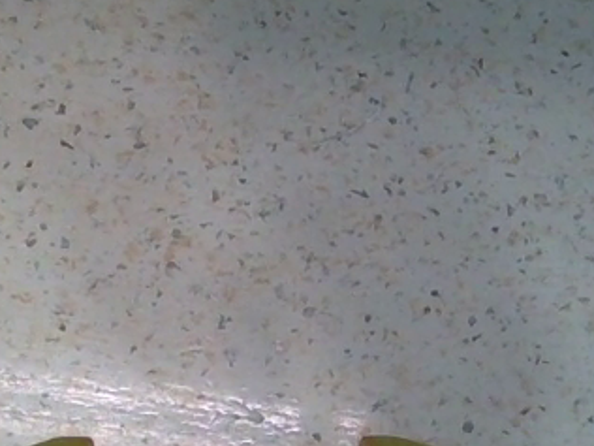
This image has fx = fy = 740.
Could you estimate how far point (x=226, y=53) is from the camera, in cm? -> 20.6
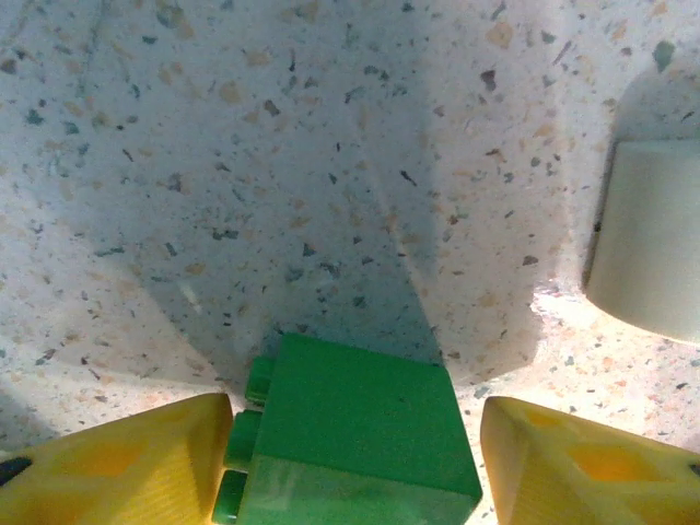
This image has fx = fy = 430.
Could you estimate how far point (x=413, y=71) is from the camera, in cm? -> 6.9
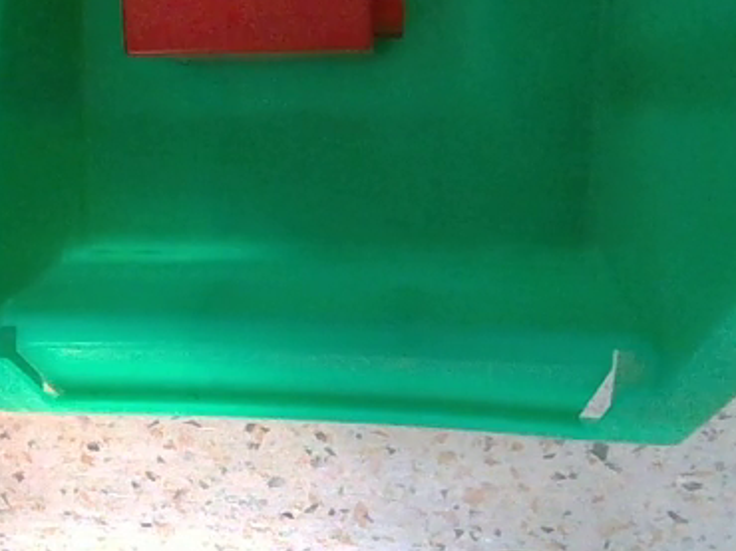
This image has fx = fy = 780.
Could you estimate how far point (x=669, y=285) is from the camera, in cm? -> 10.8
